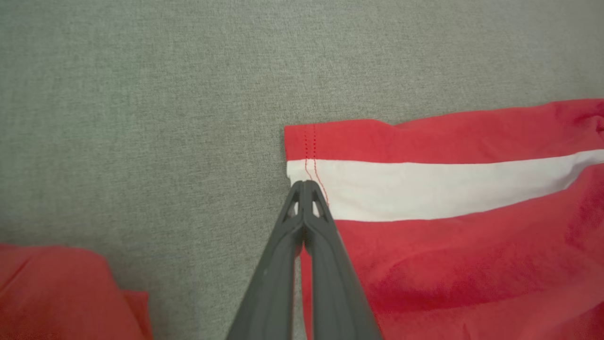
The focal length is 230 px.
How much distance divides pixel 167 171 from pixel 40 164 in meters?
0.07

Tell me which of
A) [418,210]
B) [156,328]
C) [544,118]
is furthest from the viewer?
[544,118]

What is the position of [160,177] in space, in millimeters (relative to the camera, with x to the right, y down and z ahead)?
(-71, 6, 119)

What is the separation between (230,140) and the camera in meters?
0.13

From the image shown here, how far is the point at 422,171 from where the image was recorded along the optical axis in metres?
0.14

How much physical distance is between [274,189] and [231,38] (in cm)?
9.6

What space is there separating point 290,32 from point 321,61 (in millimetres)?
28

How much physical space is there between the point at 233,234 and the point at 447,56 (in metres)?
0.18

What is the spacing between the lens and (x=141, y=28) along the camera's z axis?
0.14 metres

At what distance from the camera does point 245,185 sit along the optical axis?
4.85 inches

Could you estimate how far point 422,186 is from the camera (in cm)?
14.1

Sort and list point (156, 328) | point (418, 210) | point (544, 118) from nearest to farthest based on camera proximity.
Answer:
point (156, 328) < point (418, 210) < point (544, 118)

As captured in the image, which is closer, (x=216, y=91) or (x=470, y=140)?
(x=216, y=91)

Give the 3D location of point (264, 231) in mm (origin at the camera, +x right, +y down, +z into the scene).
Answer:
(-18, 35, 121)

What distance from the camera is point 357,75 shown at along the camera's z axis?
144 millimetres

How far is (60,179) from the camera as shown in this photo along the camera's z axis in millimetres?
113

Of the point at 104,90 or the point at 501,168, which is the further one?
the point at 501,168

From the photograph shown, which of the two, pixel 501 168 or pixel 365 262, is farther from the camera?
pixel 501 168

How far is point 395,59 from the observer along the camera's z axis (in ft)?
0.50

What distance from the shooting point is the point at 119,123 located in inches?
4.80

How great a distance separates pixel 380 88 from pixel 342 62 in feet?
0.10

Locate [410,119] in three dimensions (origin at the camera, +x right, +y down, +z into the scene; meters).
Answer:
(0.070, -0.028, 0.145)

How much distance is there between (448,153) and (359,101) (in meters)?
0.07
